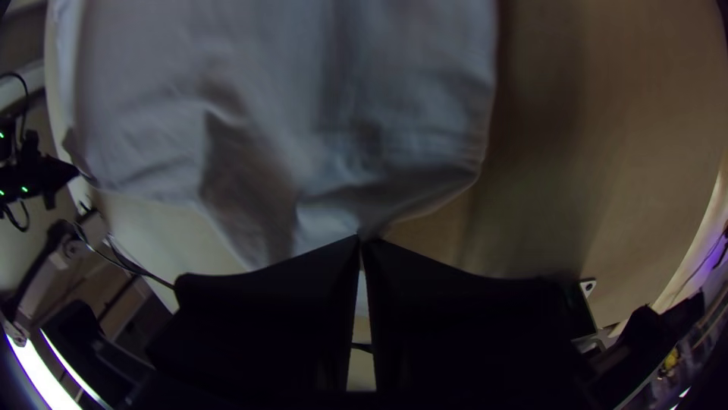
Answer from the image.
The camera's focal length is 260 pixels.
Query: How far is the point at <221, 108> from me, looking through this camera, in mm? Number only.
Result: 133
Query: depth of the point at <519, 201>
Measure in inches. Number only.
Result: 5.2
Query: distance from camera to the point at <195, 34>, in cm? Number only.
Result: 12.2
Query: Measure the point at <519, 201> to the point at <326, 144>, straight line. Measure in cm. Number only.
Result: 11.3
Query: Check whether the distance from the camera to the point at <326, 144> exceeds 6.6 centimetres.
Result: Yes
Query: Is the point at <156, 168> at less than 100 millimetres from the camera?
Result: No
